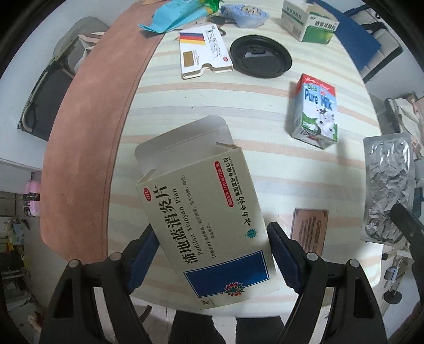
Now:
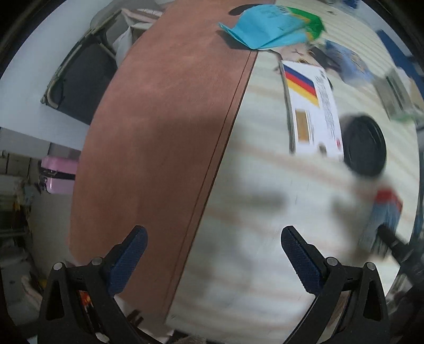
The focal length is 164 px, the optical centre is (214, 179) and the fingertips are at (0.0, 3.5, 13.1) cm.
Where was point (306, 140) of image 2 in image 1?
[191, 65]
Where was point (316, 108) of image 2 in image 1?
[202, 46]
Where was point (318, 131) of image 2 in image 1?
[203, 57]
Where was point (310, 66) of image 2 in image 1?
[203, 26]
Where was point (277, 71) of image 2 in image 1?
[177, 39]
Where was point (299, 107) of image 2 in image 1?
[187, 50]
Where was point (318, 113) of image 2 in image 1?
[203, 48]
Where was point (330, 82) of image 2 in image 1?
[222, 30]
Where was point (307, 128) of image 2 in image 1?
[192, 58]
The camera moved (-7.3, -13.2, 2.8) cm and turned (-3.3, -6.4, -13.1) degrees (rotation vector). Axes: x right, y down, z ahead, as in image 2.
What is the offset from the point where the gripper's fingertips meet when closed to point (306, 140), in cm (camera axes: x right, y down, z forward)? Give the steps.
Match in image 1: (191, 65)
Lens distortion: too large to triangulate
Estimated depth ~ 15.8 cm
Right of the camera ~ 10.3 cm
Down from the camera ~ -4.3 cm
From the fingertips = (right, down, depth) - fingertips = (10.3, -4.3, 15.8) - (0.0, 3.5, 13.1) = (10.3, -7.8, 2.7) cm
Between the fingers? no
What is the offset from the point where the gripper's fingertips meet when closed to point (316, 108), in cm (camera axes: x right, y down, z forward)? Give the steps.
Match in image 1: (202, 46)
Lens distortion: too large to triangulate
Estimated depth ~ 15.7 cm
Right of the camera ~ 12.4 cm
Down from the camera ~ -8.7 cm
From the fingertips = (right, down, depth) - fingertips = (12.4, -8.7, 15.7) - (0.0, 3.5, 13.1) = (12.4, -12.2, 2.6) cm
Between the fingers? no
